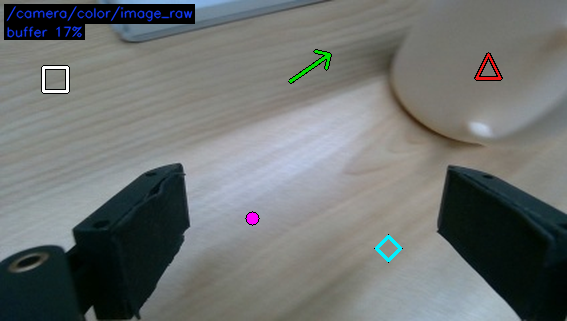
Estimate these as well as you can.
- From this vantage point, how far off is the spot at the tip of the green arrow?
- Roughly 19.9 centimetres.
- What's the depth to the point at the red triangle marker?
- Looks like 13.2 centimetres.
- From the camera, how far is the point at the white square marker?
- Somewhere near 15.1 centimetres.
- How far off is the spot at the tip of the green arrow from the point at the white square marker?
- Estimated: 16.2 centimetres.
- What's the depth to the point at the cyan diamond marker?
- Roughly 13.0 centimetres.
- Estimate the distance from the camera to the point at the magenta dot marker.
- It's 12.8 centimetres away.
